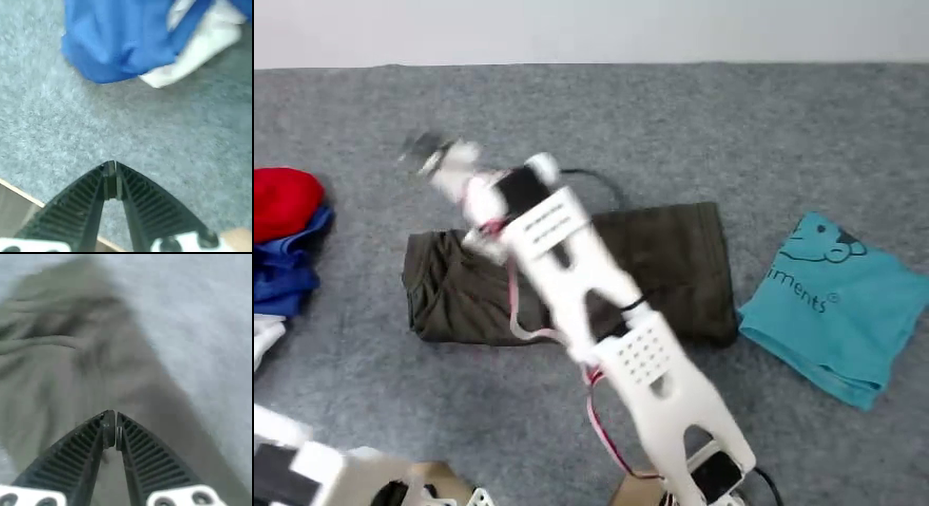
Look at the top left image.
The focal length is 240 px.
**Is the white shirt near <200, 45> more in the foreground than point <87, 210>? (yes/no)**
No

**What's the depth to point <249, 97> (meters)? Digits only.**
0.207

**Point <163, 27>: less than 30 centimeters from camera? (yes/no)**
Yes

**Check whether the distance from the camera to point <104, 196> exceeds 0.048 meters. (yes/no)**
Yes

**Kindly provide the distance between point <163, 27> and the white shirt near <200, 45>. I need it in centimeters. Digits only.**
3.6

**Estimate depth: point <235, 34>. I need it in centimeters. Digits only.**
18.4

